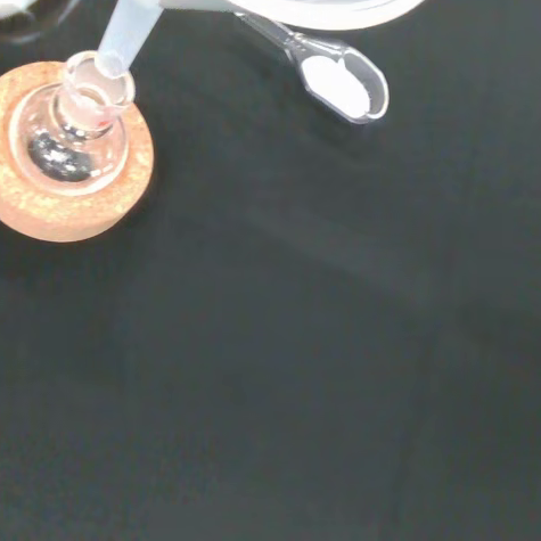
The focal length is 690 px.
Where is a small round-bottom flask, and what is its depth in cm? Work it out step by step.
Position in the image: (60, 147)
Edge pixels: (39, 62), (79, 239)
Size in pixels = √((79 − 39)² + (239 − 62)²) = 181 px
Physical size ≈ 8.2 cm
Distance from the camera = focal length × physical size / size in pixels = 690 × 8.2 / 181 = 31.3 cm
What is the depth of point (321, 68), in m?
0.424
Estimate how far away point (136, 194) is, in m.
0.325
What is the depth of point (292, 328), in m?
0.385
